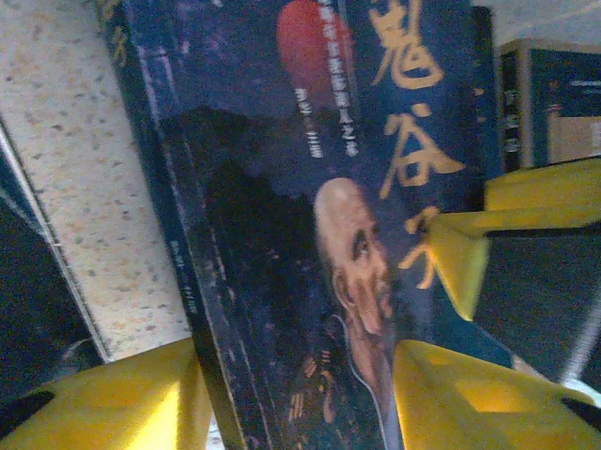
The distance between the lens and the spot at pixel (547, 240) is 10.4 cm.
Along the camera's viewing axis, the spot at pixel (535, 115) is 20.8 cm out.
The range from the camera to the spot at pixel (590, 202) is 13.9 cm.
Along the depth axis, the spot at pixel (381, 174) lies beyond the spot at pixel (530, 267) by 2.4 cm.
The spot at pixel (293, 136) is at a depth of 11.0 cm.
